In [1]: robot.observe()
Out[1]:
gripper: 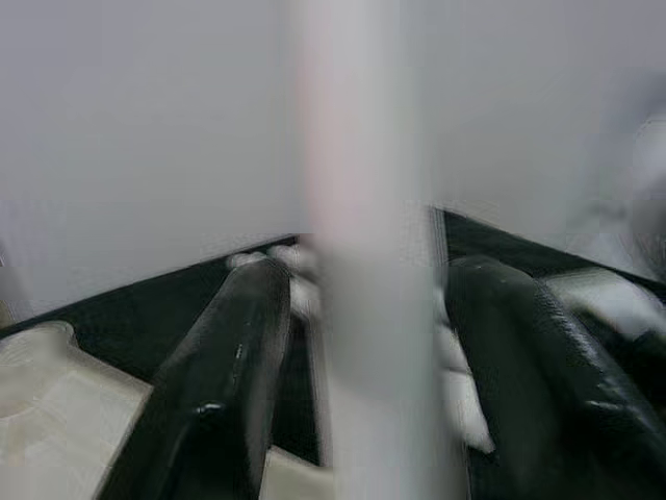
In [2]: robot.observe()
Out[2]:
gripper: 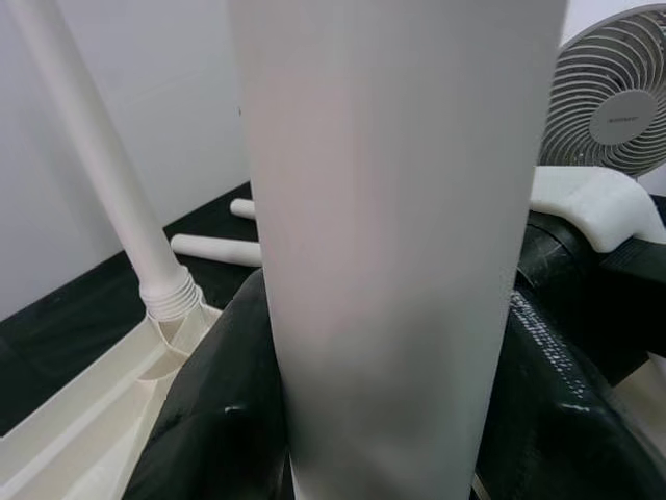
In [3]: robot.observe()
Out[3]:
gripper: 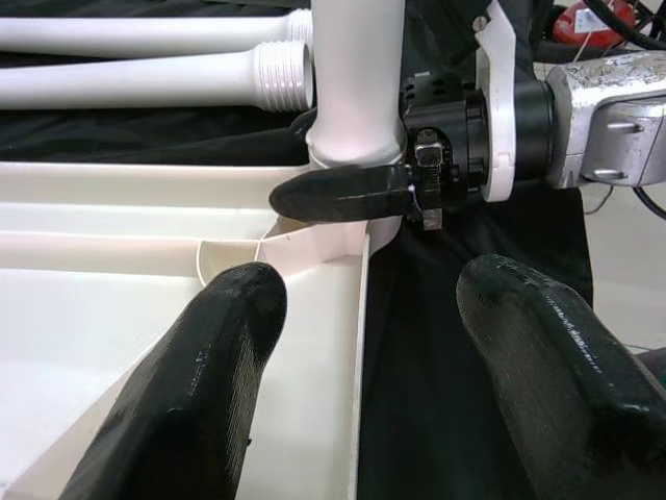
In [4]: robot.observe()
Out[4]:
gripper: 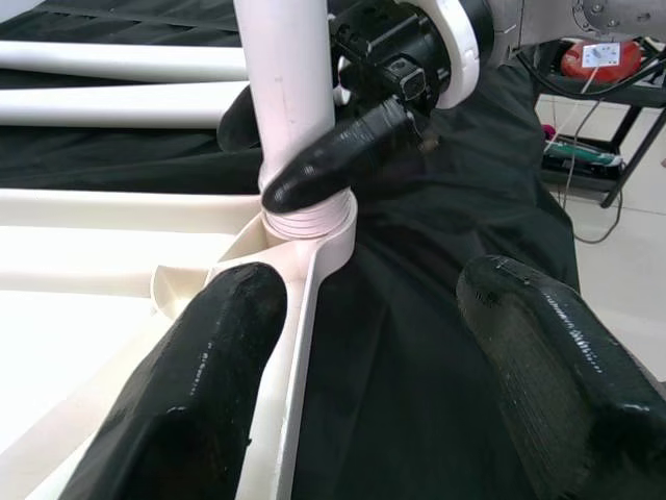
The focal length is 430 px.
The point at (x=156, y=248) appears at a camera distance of 0.248 m.
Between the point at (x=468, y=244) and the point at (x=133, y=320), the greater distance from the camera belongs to the point at (x=468, y=244).
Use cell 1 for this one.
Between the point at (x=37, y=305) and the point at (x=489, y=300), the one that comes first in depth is the point at (x=489, y=300).
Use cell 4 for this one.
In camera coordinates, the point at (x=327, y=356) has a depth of 0.214 m.
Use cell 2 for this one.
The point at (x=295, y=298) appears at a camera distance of 0.057 m.
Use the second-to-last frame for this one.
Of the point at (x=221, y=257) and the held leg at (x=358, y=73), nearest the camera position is the held leg at (x=358, y=73).
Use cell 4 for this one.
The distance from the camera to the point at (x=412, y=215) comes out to 0.276 m.
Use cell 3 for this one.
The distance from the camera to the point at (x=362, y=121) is 0.194 m.
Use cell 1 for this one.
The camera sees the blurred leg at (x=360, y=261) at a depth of 0.090 m.
